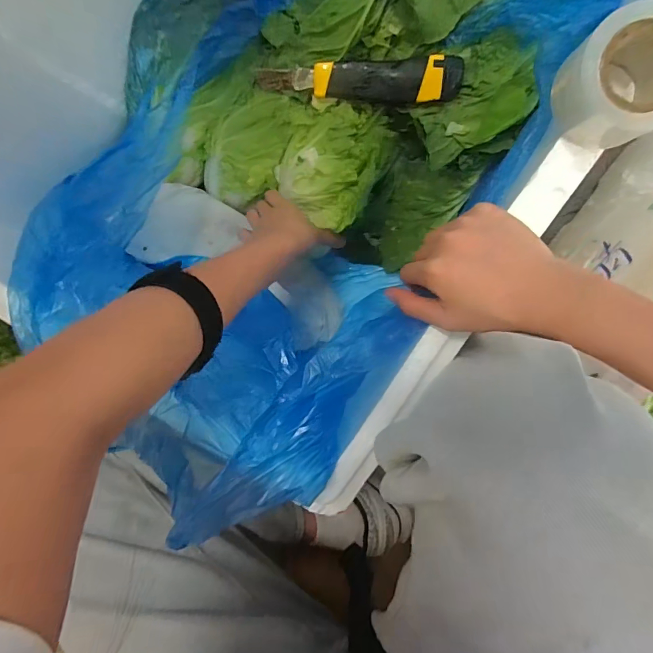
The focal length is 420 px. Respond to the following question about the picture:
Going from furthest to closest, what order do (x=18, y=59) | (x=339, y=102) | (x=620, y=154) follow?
1. (x=620, y=154)
2. (x=339, y=102)
3. (x=18, y=59)

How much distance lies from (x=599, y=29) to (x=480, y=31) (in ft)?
0.664

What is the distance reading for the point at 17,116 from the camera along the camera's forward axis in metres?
0.347

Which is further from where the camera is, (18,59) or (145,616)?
(145,616)

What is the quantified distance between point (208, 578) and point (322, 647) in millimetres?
124

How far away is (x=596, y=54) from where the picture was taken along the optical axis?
22.1cm

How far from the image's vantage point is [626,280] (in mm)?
334

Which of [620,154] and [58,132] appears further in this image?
[620,154]

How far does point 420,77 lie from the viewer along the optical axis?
0.392m

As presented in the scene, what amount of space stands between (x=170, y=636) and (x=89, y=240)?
35.2 cm

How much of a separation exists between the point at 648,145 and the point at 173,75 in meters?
0.531

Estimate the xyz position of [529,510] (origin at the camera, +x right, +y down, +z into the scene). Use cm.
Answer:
(7.1, 6.4, 14.4)

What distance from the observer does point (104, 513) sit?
0.382 m

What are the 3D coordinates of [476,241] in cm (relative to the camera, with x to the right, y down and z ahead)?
(9.4, -5.4, 25.8)

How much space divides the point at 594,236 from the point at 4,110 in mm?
556

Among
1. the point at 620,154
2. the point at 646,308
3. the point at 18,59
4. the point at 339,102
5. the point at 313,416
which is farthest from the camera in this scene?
the point at 620,154

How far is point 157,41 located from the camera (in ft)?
1.375

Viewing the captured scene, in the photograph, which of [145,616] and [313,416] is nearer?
[313,416]

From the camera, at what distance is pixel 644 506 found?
135 mm

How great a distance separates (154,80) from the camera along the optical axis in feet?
1.435

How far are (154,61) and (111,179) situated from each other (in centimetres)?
13.2

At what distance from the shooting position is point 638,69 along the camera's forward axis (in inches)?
9.77

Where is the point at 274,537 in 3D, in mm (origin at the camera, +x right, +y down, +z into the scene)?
(-58, 238, 477)
